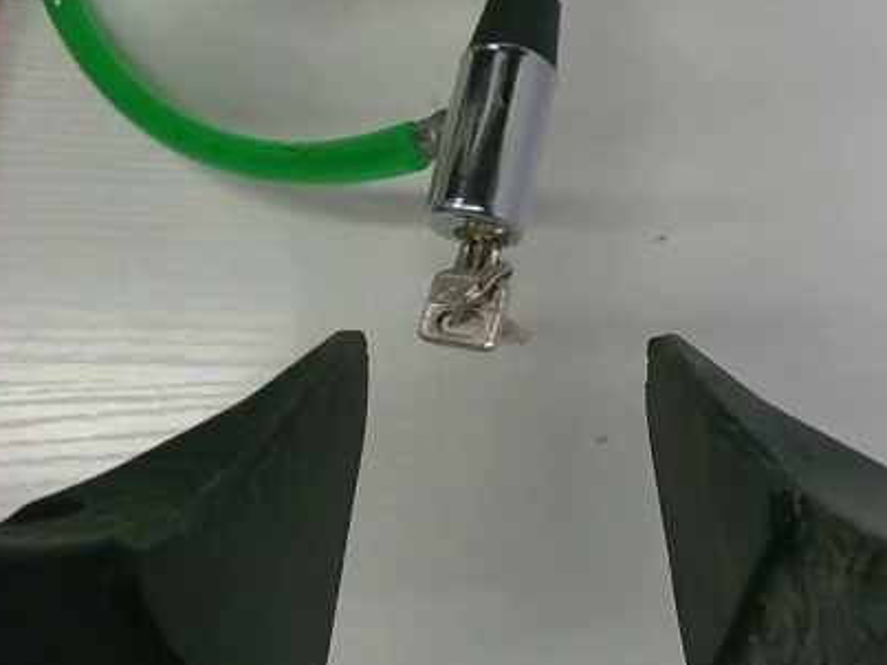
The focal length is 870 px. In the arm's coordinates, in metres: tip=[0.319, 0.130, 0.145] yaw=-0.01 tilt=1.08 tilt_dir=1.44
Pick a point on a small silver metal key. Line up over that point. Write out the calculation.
Small silver metal key: at (461, 309)
Spot straight below the gripper: (420, 385)
Gap right in the picture ≈ -0.003 m
Gap up in the picture ≈ 0.012 m
Picture right, in the arm's axes = (cos(yaw), sin(yaw)) = (cos(-0.01), sin(-0.01)) = (1.000, -0.010)
Picture up, in the arm's axes = (-sin(yaw), cos(yaw)) = (0.010, 1.000)
Move = gap right × picture right + gap up × picture up = -0.003 × (1.000, -0.010) + 0.012 × (0.010, 1.000) = (-0.003, 0.012) m
Target = tip + move = (0.319, 0.130) + (-0.003, 0.012) = (0.316, 0.142) m
Distance to move = √((-0.003)² + 0.012²) = 0.012 m
Already lined up (within 0.02 m)? 0.012 < 0.02, so yes
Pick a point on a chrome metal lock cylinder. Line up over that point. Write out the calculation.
Chrome metal lock cylinder: at (491, 137)
Spot straight below the gripper: (420, 385)
Gap right in the picture ≈ 0.002 m
Gap up in the picture ≈ 0.045 m
Picture right, in the arm's axes = (cos(yaw), sin(yaw)) = (cos(-0.01), sin(-0.01)) = (1.000, -0.010)
Picture up, in the arm's axes = (-sin(yaw), cos(yaw)) = (0.010, 1.000)
Move = gap right × picture right + gap up × picture up = 0.002 × (1.000, -0.010) + 0.045 × (0.010, 1.000) = (0.002, 0.045) m
Target = tip + move = (0.319, 0.130) + (0.002, 0.045) = (0.321, 0.175) m
Distance to move = √(0.002² + 0.045²) = 0.045 m
Already lined up (within 0.02 m)? 0.045 ≥ 0.02, so no
